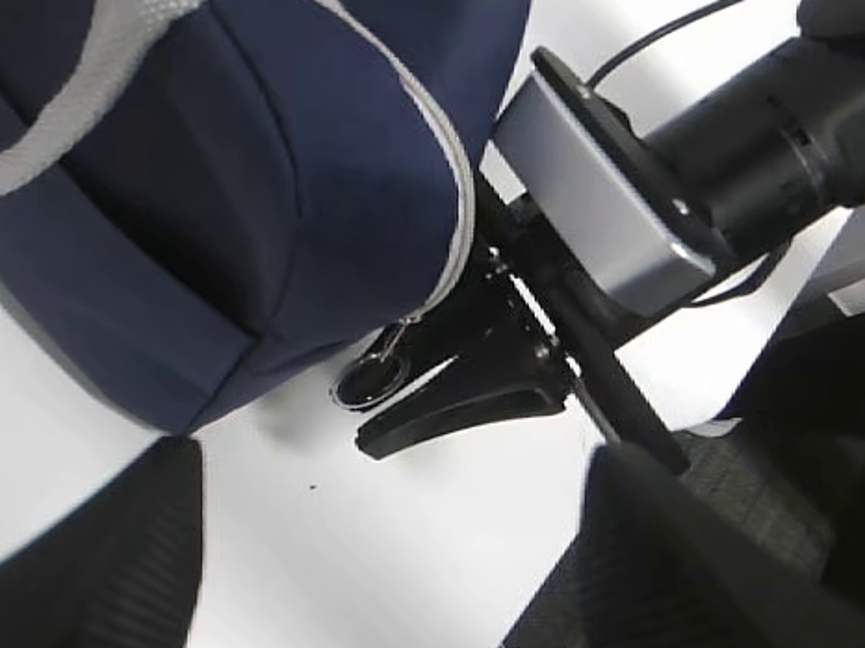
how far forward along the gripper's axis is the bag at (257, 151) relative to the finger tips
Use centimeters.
about 8.9 centimeters
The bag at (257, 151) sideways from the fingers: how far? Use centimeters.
3.0 centimeters left
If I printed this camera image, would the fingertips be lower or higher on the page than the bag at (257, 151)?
lower
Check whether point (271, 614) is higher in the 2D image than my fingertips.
no
